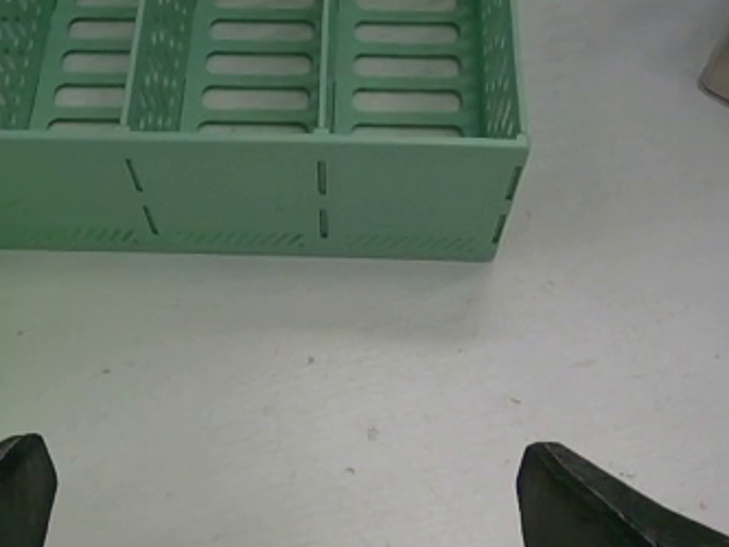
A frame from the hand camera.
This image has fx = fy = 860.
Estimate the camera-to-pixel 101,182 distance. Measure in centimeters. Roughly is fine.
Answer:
37 centimeters
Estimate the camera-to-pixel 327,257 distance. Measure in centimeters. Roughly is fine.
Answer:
42 centimeters
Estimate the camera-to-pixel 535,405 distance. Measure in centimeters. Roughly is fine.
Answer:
39 centimeters
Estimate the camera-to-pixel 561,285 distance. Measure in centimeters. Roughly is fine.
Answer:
42 centimeters
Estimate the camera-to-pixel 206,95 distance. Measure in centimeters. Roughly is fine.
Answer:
47 centimeters
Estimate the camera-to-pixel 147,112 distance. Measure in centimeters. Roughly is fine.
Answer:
39 centimeters
